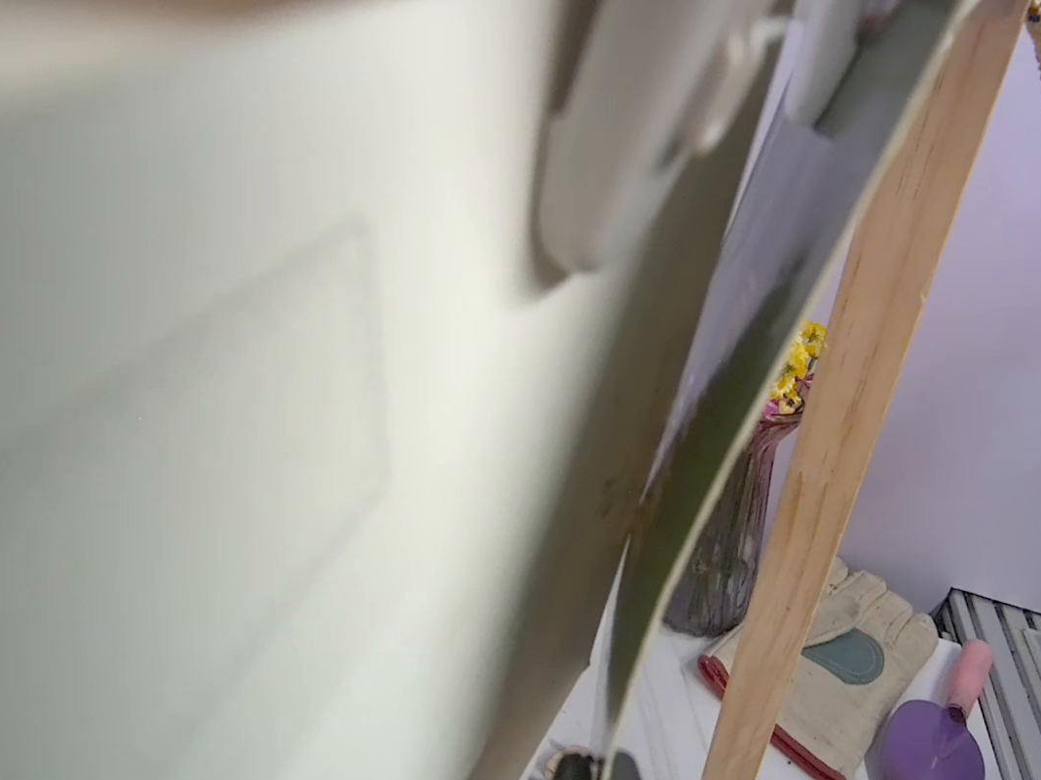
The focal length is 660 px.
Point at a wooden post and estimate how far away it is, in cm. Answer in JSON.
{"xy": [901, 236], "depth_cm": 20.9}
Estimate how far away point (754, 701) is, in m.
0.326
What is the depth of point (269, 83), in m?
0.038
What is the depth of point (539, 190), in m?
0.056
